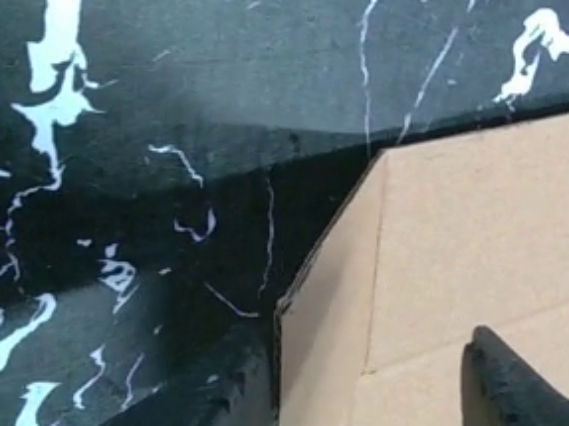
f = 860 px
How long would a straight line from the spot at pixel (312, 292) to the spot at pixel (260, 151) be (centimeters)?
3.7cm
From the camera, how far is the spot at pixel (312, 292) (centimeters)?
18.6cm
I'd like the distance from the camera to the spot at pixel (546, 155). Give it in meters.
0.205m
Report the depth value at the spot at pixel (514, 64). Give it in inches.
7.5in
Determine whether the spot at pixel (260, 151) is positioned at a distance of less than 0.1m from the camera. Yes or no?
No
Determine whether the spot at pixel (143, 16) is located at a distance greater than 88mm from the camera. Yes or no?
Yes
